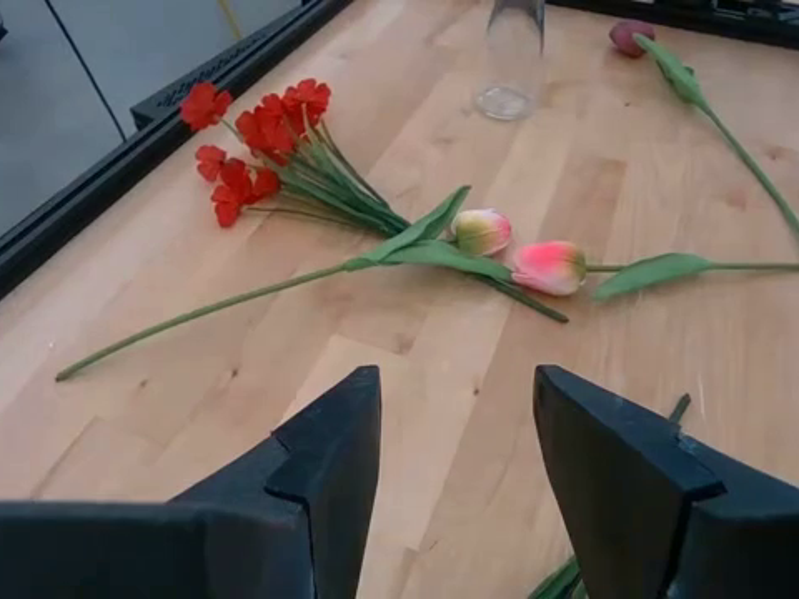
(1) Nudging the long green leaf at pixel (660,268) so it sits further from the image's vertical centre line means moving it which way, left or right?
[1] right
[2] left
Solution: 1
(2) If the photo were rotated a quarter turn counterclockwise, would the long green leaf end up nearer the bottom or top?
[1] top
[2] bottom
Solution: 1
